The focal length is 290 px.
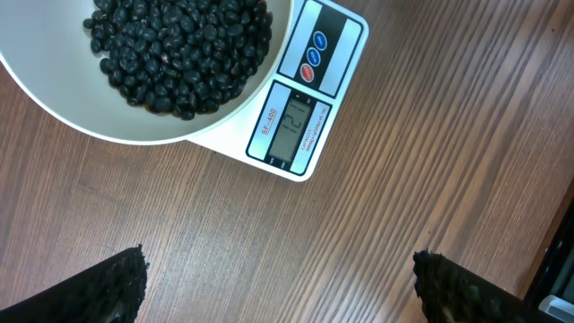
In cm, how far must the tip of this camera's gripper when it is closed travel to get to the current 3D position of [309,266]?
20.3

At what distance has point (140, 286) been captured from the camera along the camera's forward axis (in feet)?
0.307

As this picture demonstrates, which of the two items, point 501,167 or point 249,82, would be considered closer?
point 249,82

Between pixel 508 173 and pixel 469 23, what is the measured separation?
0.491 feet

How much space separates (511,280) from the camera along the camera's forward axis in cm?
30.0

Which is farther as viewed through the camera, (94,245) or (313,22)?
(94,245)

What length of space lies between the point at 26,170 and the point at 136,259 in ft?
0.835

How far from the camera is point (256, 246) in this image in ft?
0.917

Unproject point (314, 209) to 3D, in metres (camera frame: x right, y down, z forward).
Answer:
(0.025, 0.045, 0.279)

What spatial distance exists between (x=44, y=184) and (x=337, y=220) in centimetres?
27.3

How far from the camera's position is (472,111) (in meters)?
0.277

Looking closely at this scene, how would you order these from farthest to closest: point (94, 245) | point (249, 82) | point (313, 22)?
point (94, 245) → point (313, 22) → point (249, 82)

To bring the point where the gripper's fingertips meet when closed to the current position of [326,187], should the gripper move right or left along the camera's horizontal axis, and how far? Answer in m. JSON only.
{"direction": "right", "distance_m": 0.038}

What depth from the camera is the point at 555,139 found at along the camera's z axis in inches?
11.21

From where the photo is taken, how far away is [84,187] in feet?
0.866

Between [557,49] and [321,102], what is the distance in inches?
9.26

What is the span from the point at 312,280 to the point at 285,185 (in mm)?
99

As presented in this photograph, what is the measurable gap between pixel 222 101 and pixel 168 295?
19.8 cm

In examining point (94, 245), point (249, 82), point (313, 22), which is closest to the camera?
point (249, 82)

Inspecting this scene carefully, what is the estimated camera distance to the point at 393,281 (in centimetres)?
29.2

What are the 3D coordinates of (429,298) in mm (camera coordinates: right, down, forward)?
(46, 44, 93)

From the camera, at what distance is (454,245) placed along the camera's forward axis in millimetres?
292

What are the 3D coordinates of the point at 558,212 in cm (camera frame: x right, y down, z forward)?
(27.6, 5.0, 29.4)

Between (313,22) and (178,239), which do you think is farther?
(178,239)

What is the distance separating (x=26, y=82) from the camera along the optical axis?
0.159 meters

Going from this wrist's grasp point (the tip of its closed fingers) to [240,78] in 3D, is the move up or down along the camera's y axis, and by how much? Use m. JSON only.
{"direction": "up", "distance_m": 0.094}

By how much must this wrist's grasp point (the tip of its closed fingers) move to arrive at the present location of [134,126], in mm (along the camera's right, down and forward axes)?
(-101, -58, 99)
